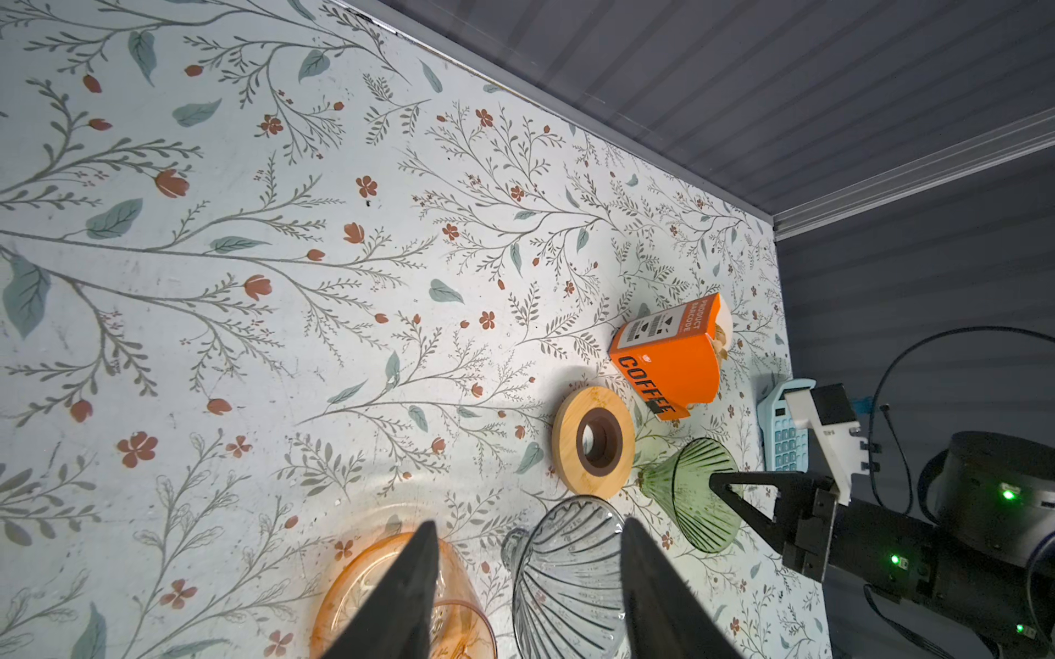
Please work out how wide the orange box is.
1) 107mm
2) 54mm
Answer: 1
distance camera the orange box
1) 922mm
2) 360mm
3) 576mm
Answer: 2
